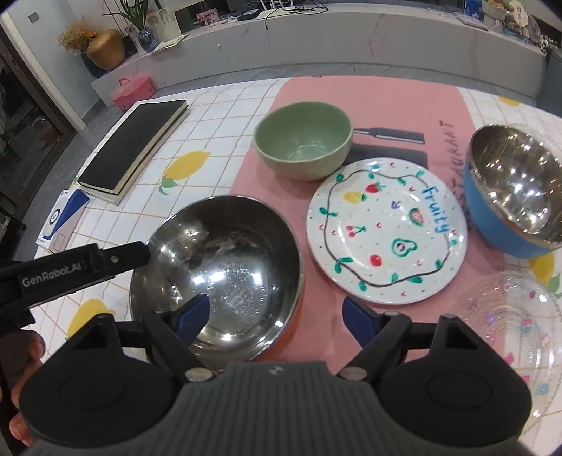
Query: what is distance of the spot at pixel (80,107) to the camera
Options: 1653mm | 794mm | 3445mm
Result: 1653mm
Query: What is the distance between the camera and the spot at pixel (419,141)?
Options: 181mm | 125mm | 263mm
Result: 263mm
Query: distance from camera to the mat at (316,95)?
Options: 350mm | 673mm
Result: 350mm
Query: Compute the depth of the green bowl at (302,140) in camera coordinates.
Options: 276mm | 138mm
Result: 276mm
Query: Where along the depth axis is the spot at pixel (233,192), counting from the camera?
Options: 154mm | 83mm | 288mm | 44mm
Result: 288mm
